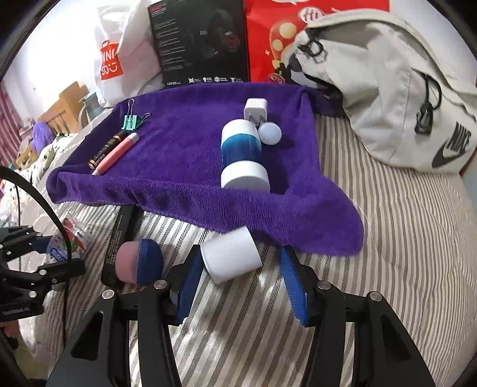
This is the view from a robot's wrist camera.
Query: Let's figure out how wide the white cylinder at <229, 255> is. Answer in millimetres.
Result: 31 mm.
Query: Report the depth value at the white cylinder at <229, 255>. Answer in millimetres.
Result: 102 mm.
